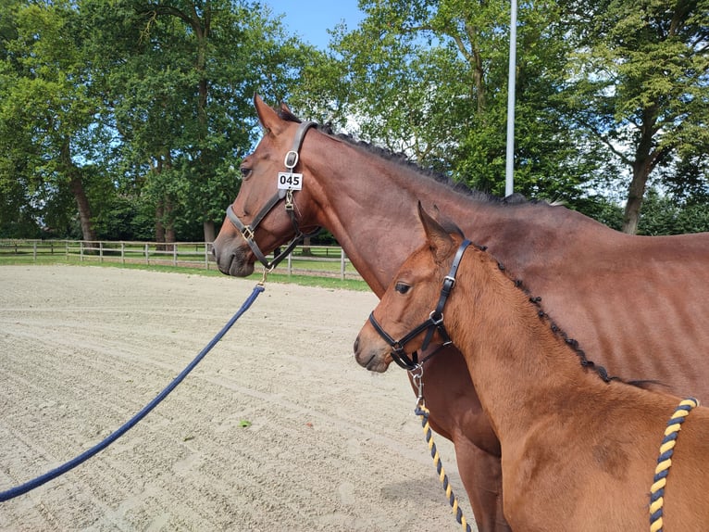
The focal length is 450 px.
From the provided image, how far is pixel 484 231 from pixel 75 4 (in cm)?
4115

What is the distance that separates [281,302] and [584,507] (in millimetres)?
11888

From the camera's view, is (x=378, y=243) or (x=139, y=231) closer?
(x=378, y=243)

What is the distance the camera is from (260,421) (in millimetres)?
5008

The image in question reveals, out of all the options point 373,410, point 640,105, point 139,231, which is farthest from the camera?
point 139,231

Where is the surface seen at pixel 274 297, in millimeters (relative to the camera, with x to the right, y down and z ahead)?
(-2493, 994, 13898)

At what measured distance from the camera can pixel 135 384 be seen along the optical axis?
6.21 metres

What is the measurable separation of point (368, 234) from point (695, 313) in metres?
1.72

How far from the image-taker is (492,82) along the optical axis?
2458cm

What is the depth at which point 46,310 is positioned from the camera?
11.7 m

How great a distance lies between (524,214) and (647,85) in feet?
68.7

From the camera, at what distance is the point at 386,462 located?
13.4ft

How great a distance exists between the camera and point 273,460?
162 inches

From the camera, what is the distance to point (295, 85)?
104ft

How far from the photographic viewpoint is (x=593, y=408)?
66.7 inches

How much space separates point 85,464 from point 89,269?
24.4 meters

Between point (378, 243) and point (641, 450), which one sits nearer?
point (641, 450)

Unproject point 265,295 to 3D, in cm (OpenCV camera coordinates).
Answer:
(-290, 95, 1448)

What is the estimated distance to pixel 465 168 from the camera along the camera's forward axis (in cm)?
2230

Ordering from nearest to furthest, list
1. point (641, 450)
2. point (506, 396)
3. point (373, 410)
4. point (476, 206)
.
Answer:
point (641, 450) → point (506, 396) → point (476, 206) → point (373, 410)

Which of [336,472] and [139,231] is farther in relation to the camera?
[139,231]

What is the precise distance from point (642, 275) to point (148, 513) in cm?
364

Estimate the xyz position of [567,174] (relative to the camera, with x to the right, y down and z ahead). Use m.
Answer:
(9.45, -4.04, 19.78)
